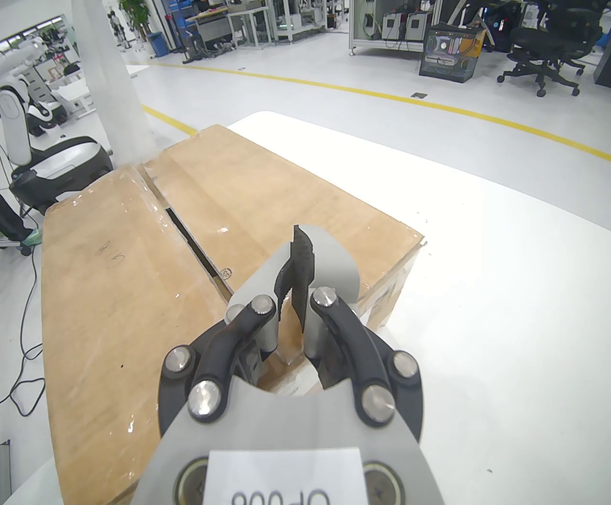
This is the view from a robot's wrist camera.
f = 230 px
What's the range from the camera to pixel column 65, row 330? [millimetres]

146 millimetres

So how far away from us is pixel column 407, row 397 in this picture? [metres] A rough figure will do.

0.07 metres

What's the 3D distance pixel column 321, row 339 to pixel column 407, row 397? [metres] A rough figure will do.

0.03 metres

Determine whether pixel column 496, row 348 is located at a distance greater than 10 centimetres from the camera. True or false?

true

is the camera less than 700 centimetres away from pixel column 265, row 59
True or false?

true

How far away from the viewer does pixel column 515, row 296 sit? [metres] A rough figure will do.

0.28 metres

